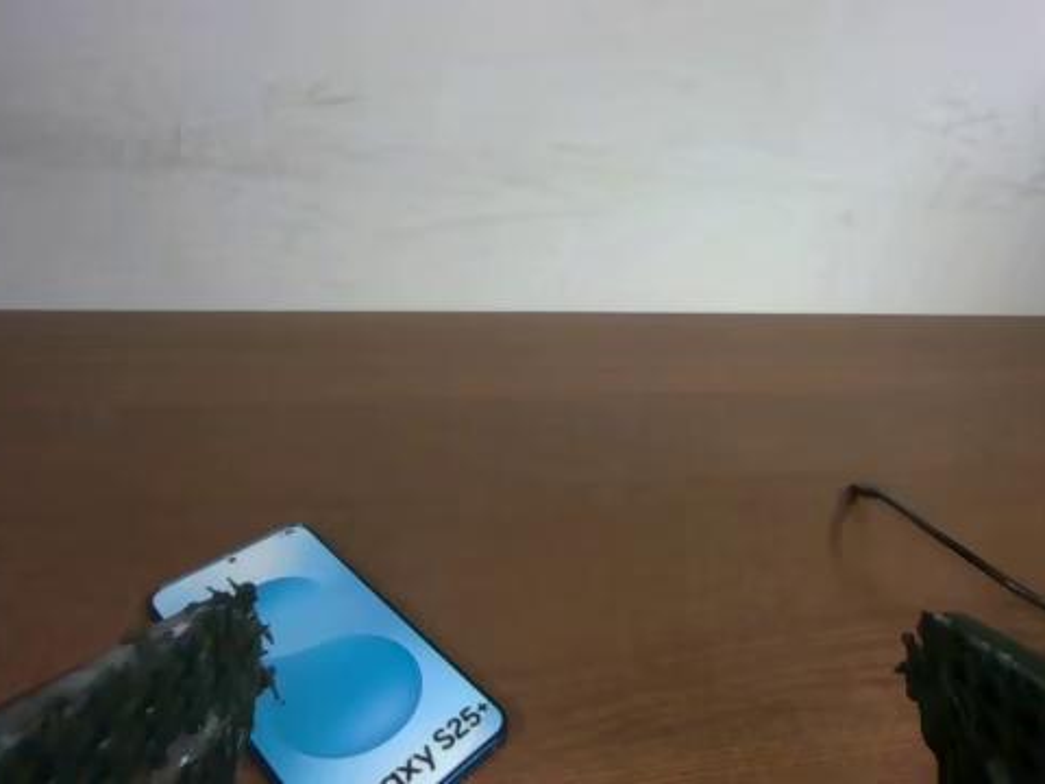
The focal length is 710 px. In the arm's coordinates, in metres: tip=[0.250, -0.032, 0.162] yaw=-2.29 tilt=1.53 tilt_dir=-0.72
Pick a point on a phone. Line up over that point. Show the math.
Phone: at (377, 717)
Spot straight below the gripper: below the image
Offset right in the image ≈ -0.072 m
Offset up in the image ≈ 0.111 m
Image right, in the arm's axes = (cos(yaw), sin(yaw)) = (cos(-2.29), sin(-2.29)) = (-0.659, -0.752)
Image up, in the arm's axes = (-sin(yaw), cos(yaw)) = (0.752, -0.659)
Move = offset right × image right + offset up × image up = -0.072 × (-0.659, -0.752) + 0.111 × (0.752, -0.659) = (0.131, -0.019) m
Goal = tip + move = (0.250, -0.032) + (0.131, -0.019) = (0.381, -0.051) m
Distance to move = √(0.131² + (-0.019)²) = 0.132 m
Lined up to begin with (within 0.02 m)? 0.132 ≥ 0.02, so no
